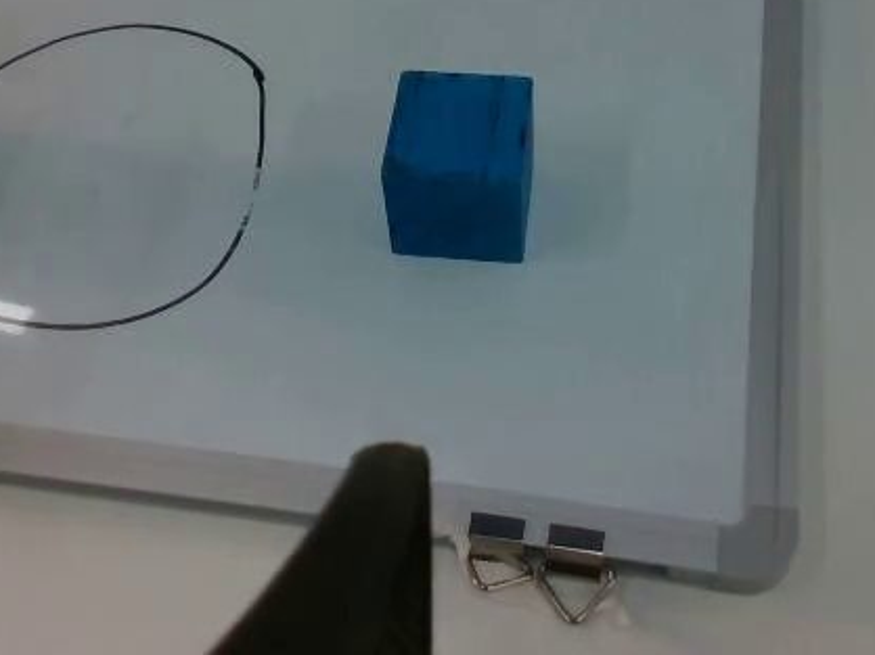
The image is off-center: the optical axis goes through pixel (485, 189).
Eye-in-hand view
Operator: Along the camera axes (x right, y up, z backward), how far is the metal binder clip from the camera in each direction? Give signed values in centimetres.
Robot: (0.4, -10.7, -39.4)
